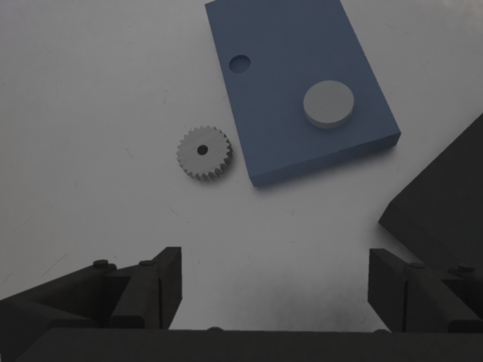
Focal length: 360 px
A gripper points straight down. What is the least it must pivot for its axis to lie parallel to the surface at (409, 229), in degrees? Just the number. 0
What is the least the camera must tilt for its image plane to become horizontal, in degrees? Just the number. 23
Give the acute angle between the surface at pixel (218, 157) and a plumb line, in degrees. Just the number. 90
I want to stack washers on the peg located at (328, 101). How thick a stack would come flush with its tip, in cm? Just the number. 0.8
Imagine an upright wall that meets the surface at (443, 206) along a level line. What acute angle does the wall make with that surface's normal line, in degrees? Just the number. 0
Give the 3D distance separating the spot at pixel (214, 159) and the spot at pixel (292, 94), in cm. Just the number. 7.3
